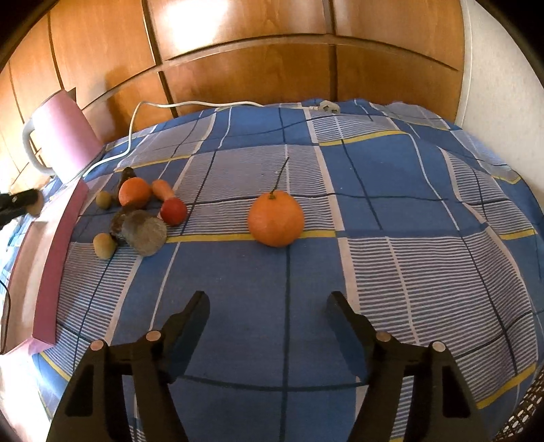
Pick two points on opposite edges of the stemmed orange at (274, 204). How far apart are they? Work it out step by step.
True size ≈ 3.4 cm
Endpoints: (248, 212), (295, 199)
Apparent size = √((295 - 248)² + (212 - 199)²) = 49 px
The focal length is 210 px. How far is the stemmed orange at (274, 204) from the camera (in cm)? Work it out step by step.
Depth = focal length · true size / apparent size = 210 · 3.4 / 49 = 14.6 cm
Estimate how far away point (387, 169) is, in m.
0.205
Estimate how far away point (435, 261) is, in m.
0.126
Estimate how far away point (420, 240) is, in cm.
14.1
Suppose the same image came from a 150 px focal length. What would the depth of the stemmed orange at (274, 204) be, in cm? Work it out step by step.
Depth = focal length · true size / apparent size = 150 · 3.4 / 49 = 10.4 cm
